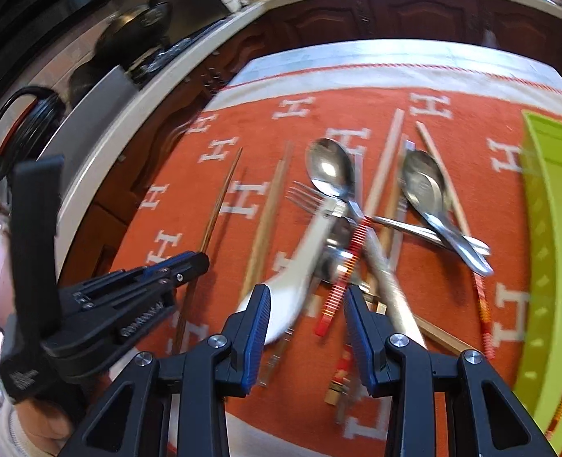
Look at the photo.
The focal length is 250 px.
**Question:** Could you figure out which of point column 378, row 222 and point column 425, row 44 is farther away?
**Answer:** point column 425, row 44

**Question:** Could you figure out which of point column 466, row 174 and point column 106, row 105 is farther away?
**Answer:** point column 106, row 105

**Question:** Could you figure out which of point column 250, row 413 and point column 352, row 87 is farther away?
**Answer:** point column 352, row 87

**Question:** Depth of point column 476, row 301 from the viewer? Roughly is fine. Don't use digits.
**Answer:** five inches

**Question:** How far off is point column 466, row 174 from point column 378, row 222? Roughly is fine. Don't use digits.
**Answer:** four inches

